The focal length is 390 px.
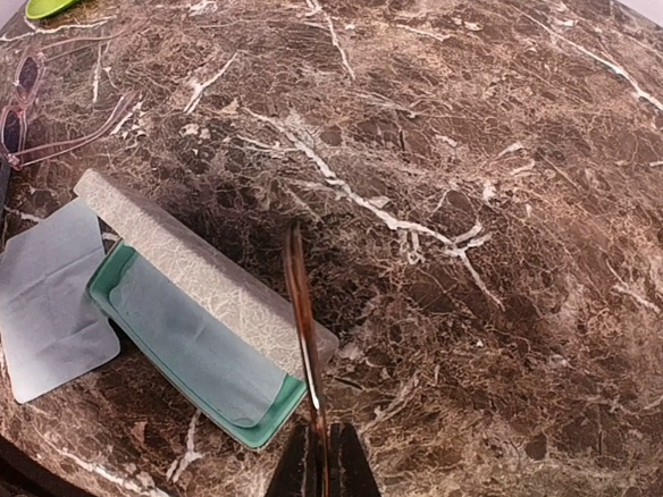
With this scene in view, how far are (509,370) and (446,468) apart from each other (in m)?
0.069

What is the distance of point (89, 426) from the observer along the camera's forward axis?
21.9 centimetres

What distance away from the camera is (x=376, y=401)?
215mm

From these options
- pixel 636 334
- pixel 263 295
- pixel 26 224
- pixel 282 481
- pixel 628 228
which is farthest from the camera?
pixel 26 224

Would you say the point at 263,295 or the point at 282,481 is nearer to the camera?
the point at 282,481

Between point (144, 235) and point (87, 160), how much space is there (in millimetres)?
183

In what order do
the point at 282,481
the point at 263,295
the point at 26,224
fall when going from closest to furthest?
the point at 282,481 < the point at 263,295 < the point at 26,224

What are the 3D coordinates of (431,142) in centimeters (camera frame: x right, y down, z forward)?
(7.0, -7.4, 25.9)

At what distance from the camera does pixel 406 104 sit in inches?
10.60

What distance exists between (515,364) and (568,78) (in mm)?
239

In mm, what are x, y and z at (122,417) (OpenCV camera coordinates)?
(-141, 115, 220)

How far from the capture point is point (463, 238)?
238 millimetres

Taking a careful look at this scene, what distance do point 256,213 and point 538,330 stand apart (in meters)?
0.198

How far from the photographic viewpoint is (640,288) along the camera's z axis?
216 mm

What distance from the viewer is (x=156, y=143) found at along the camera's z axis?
0.915 feet

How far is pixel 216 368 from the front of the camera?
0.221 meters

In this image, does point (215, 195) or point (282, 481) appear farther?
point (215, 195)

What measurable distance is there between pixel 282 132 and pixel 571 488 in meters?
0.316

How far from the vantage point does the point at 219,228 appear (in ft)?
0.830

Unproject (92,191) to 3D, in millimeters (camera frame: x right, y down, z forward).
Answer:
(-123, -29, 174)

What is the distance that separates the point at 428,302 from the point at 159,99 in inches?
10.50

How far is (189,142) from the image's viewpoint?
0.904 ft

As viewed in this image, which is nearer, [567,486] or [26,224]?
[567,486]
